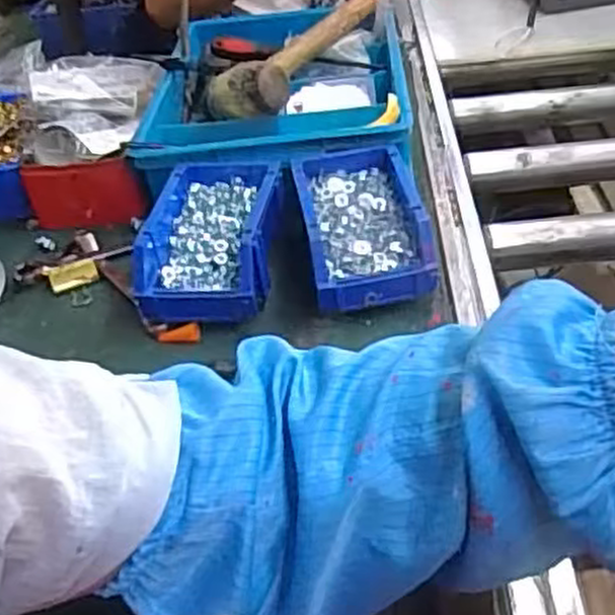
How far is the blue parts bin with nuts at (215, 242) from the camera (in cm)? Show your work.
Edge pixels: (206, 162), (206, 325)
Physical span ≈ 14.3 cm
Span in pixels = 325 - 162 = 163 px
Focal length ≈ 780 px
Distance from the camera = focal length × physical span / span in pixels = 780 × 14.3 / 163 = 68.4 cm
